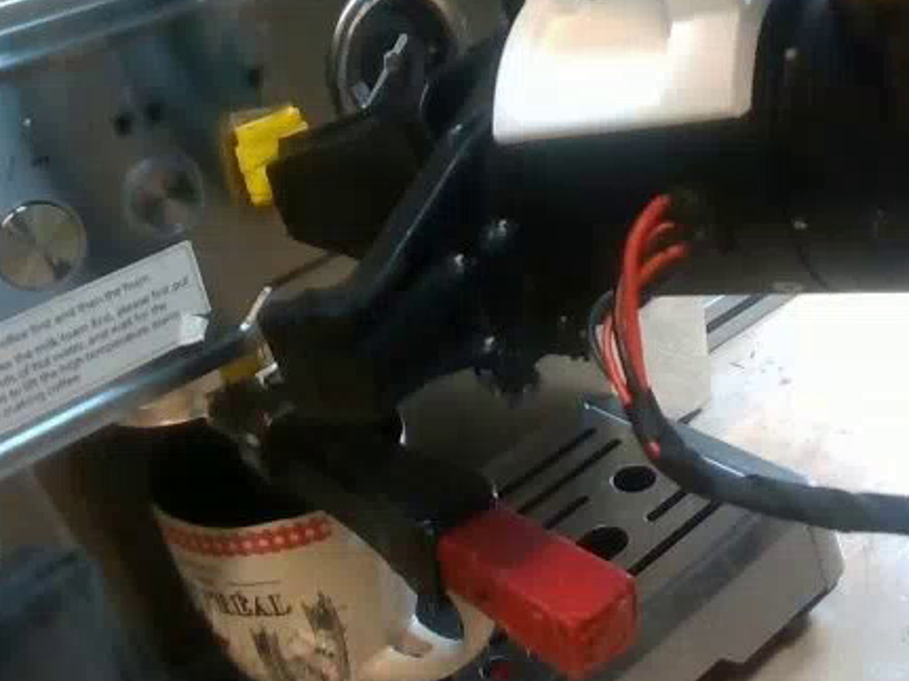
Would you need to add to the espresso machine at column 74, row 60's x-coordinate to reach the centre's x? Yes
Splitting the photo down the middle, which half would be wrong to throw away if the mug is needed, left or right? Left
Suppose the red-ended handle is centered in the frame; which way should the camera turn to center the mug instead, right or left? Left
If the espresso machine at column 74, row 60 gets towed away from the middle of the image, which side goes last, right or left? Right
